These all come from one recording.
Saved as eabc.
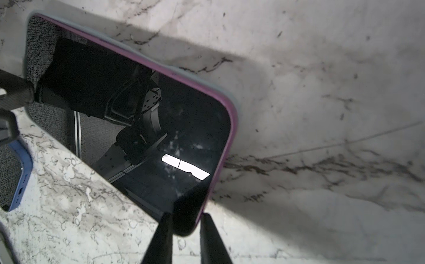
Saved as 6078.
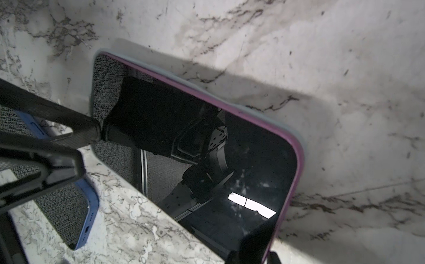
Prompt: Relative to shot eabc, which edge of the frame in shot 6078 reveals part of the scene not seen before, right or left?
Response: left

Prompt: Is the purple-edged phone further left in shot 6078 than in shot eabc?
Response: no

